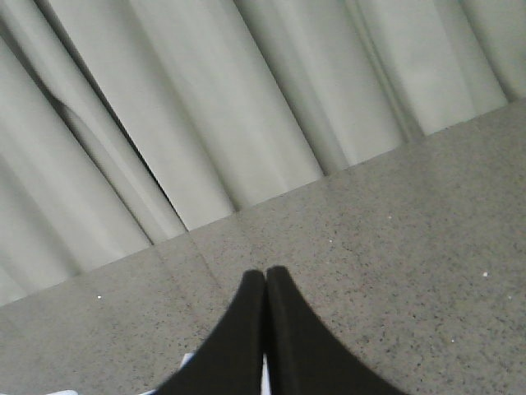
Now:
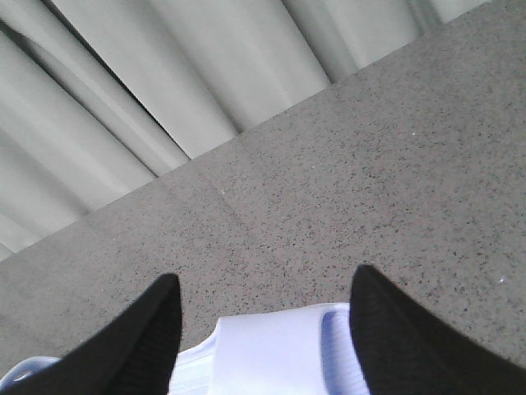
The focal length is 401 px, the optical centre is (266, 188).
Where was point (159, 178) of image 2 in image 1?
[154, 245]
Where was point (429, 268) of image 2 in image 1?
[390, 328]
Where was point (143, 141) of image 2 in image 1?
[147, 208]
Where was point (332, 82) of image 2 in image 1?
[325, 175]
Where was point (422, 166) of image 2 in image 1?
[394, 243]
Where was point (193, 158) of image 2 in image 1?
[190, 230]
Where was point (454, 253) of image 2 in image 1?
[414, 316]
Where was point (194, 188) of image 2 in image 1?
[186, 254]
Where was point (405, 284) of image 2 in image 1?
[367, 341]
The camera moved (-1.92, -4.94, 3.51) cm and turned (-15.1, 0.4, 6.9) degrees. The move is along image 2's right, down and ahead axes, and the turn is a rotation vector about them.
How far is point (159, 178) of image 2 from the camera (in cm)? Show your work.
In image 1: (154, 245)
Lens distortion: small
Corrected for the turn = (154, 245) rotated by (15.1, -0.4, -6.9) degrees = (153, 152)
Parallax in y = 152 - 178 = -26 px
Pixels from centre = 152 - 188 = -36 px
Depth = (focal length * move down - pixels from centre * move ahead) / parallax = (401 * (-4.94) - (-36) * 3.51) / (-26) = (-1980.94 - (-126.36)) / (-26) = -1854.58 / (-26) = 71.3 cm
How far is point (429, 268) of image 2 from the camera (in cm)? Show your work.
In image 1: (390, 328)
Lens distortion: small
Corrected for the turn = (390, 328) rotated by (15.1, -0.4, -6.9) degrees = (390, 203)
Parallax in y = 203 - 268 = -65 px
Pixels from centre = 203 - 188 = 15 px
Depth = (focal length * move down - pixels from centre * move ahead) / parallax = (401 * (-4.94) - 15 * 3.51) / (-65) = (-1980.94 - 52.65) / (-65) = -2033.59 / (-65) = 31.3 cm
